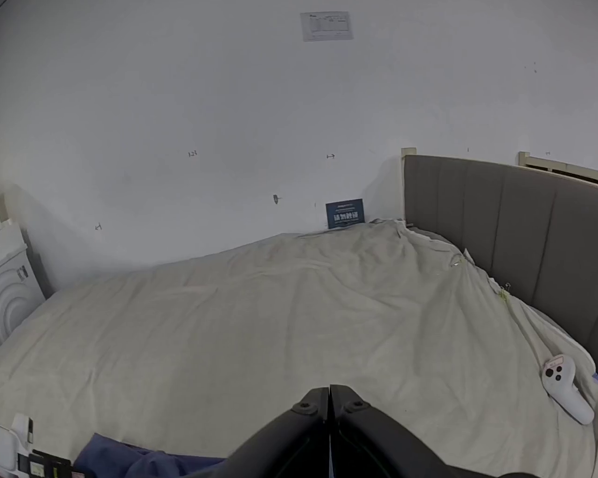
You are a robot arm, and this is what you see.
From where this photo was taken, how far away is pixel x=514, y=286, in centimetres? Roughly 45 cm.
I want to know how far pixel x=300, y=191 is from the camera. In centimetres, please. Roughly 120 cm.
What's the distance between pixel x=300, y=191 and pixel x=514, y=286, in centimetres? Roughly 94 cm.
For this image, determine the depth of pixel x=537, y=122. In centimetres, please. Roughly 109 cm.
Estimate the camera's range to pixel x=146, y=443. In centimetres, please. Roughly 31 cm.
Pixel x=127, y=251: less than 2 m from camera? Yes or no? Yes.
